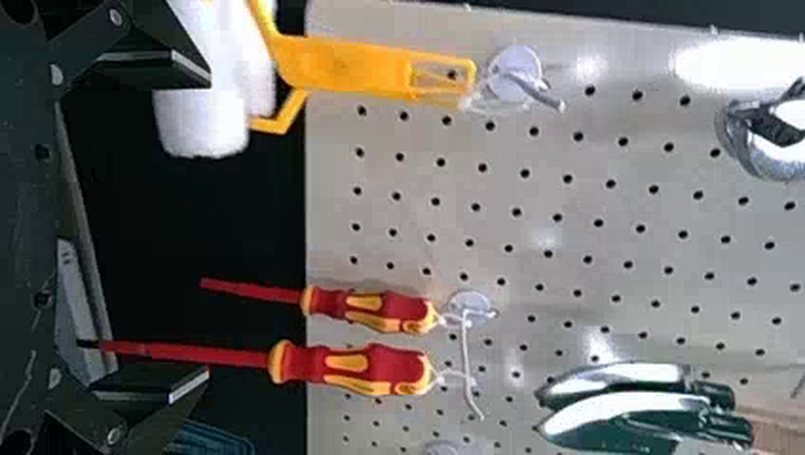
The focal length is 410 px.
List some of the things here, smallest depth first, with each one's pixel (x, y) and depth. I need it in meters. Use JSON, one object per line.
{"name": "yellow paint roller", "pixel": [306, 63], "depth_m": 0.191}
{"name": "white hook", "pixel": [515, 80], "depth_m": 0.218}
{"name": "red yellow screwdriver", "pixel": [374, 368], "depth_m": 0.249}
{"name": "white pegboard", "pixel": [616, 226], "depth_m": 0.292}
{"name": "red yellow screwdriver", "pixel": [382, 311], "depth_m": 0.301}
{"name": "white hook", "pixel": [468, 308], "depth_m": 0.327}

